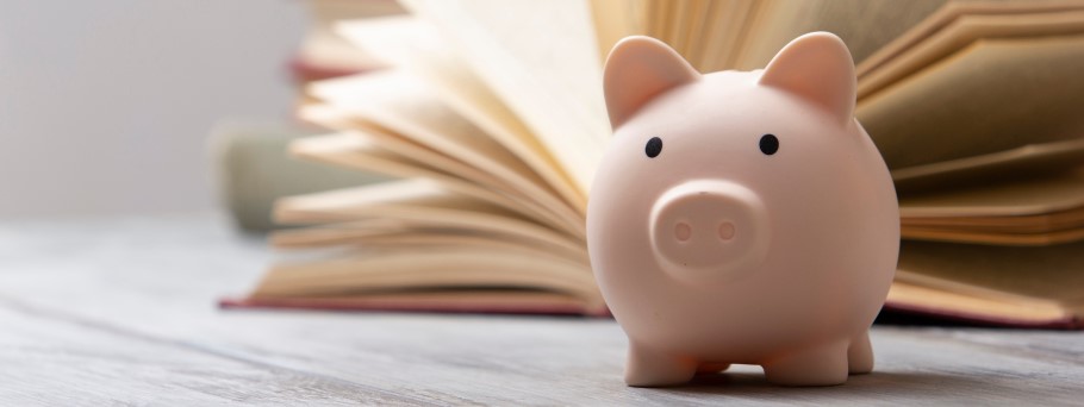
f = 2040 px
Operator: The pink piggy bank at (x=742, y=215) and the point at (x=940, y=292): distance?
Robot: 18.3 cm.
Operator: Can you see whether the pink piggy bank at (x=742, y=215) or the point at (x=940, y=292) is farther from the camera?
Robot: The point at (x=940, y=292).
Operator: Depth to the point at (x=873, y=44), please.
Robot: 67.2 cm.
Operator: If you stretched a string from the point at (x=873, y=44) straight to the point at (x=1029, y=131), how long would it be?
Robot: 7.4 cm.
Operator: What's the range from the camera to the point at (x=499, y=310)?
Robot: 75.9 cm.
